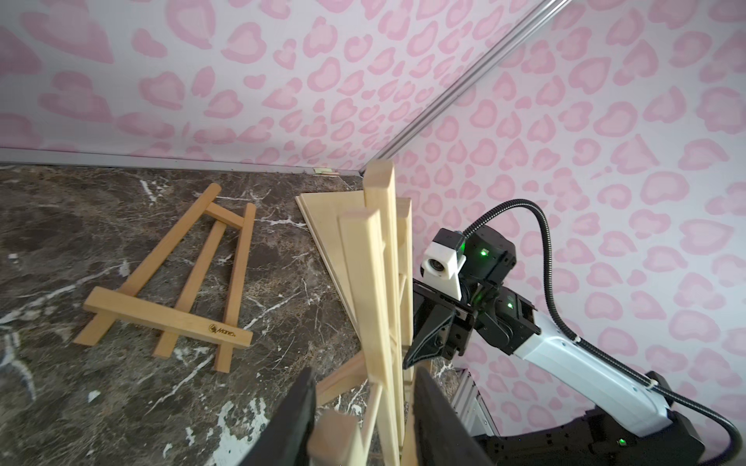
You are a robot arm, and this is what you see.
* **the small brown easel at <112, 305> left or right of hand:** Left.
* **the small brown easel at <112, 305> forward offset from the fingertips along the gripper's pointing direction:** 17 cm.
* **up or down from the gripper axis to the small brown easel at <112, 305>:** Down.
